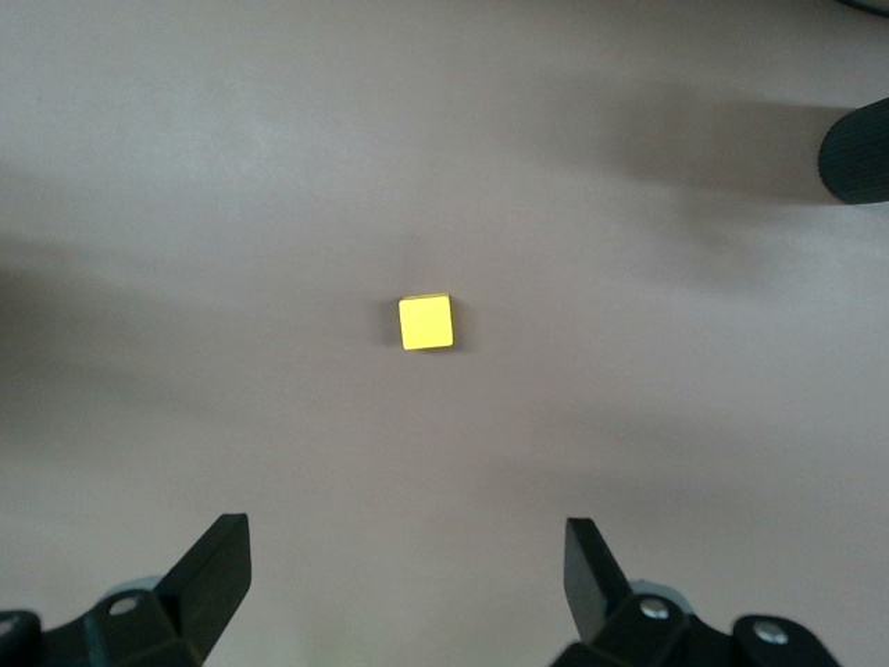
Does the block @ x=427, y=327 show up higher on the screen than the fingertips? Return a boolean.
true
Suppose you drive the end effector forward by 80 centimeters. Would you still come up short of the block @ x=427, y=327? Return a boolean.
false
